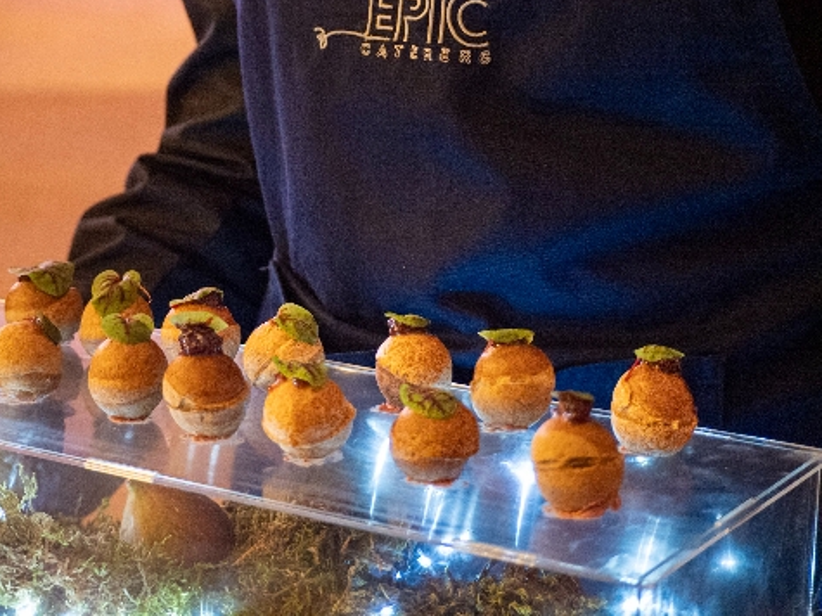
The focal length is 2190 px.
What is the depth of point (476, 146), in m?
1.10
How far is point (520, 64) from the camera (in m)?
1.09
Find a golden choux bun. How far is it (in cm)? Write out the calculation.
Position in the image: (577, 461)
Endpoints: (563, 391), (587, 518)
Size in pixels = sqrt((587 - 563)**2 + (518 - 391)**2) = 129 px
Actual size ~ 5.1 cm
Depth = focal length * actual size / size in pixels = 2190 * 5.1 / 129 = 86.6 cm
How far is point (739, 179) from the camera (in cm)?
106.1
